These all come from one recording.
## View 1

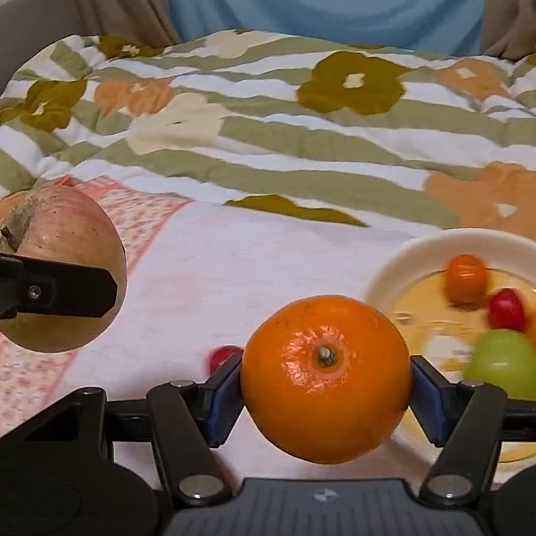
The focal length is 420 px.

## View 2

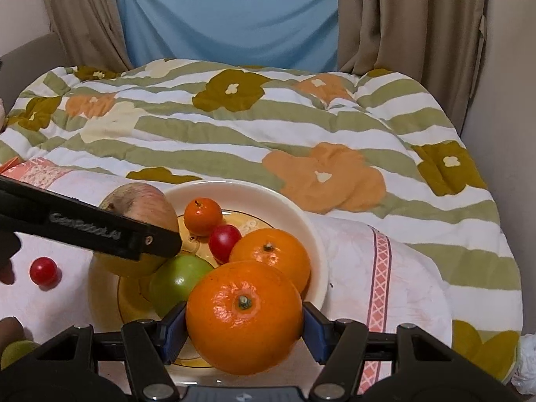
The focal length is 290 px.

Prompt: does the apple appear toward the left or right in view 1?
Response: right

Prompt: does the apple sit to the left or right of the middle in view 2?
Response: left

